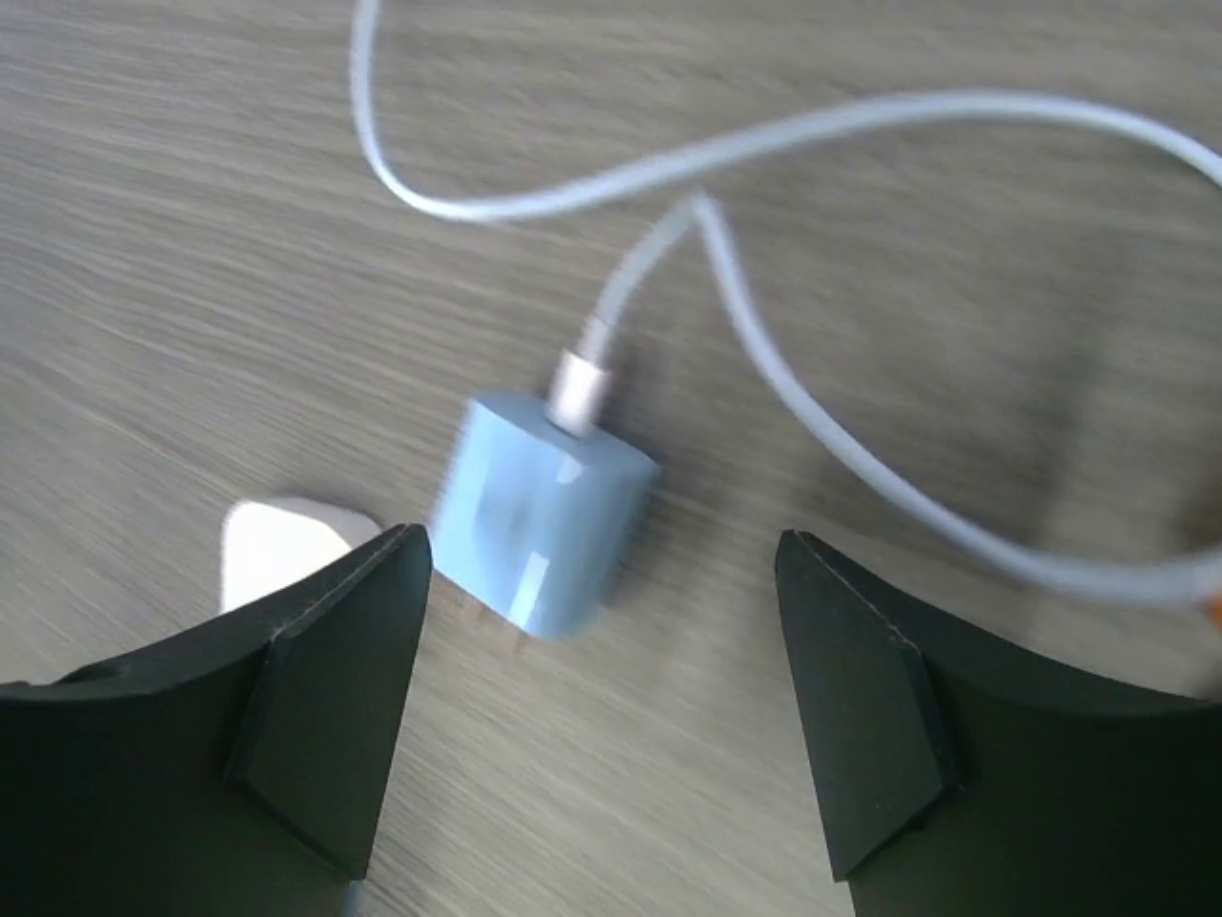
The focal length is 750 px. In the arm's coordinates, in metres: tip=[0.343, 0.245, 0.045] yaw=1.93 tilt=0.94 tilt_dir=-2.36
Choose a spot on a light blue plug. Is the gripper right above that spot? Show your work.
Light blue plug: at (541, 505)
Where the gripper would land: (665, 529)
Offset right in the image ≈ -0.016 m
Offset up in the image ≈ 0.007 m
Image right, in the arm's axes = (cos(yaw), sin(yaw)) = (cos(1.93), sin(1.93)) = (-0.352, 0.936)
Image up, in the arm's axes = (-sin(yaw), cos(yaw)) = (-0.936, -0.352)
Move = offset right * image right + offset up * image up = -0.016 * (-0.352, 0.936) + 0.007 * (-0.936, -0.352) = (-0.001, -0.017) m
Target = tip + move = (0.343, 0.245) + (-0.001, -0.017) = (0.342, 0.228) m
Length of the move = sqrt((-0.001)^2 + (-0.017)^2) = 0.017 m
Lined up (within 0.02 m)? 0.017 < 0.02, so yes
